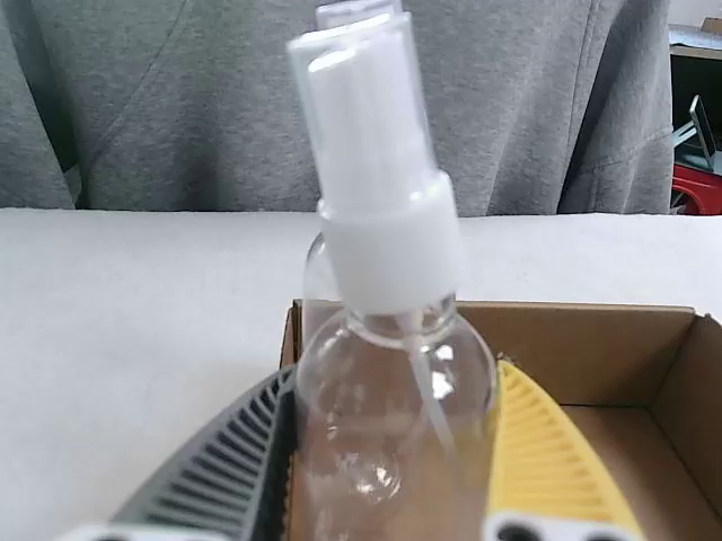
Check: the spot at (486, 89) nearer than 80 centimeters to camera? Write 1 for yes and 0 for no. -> 1
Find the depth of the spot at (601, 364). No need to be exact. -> 22 centimeters
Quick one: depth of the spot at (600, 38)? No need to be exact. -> 33 centimeters
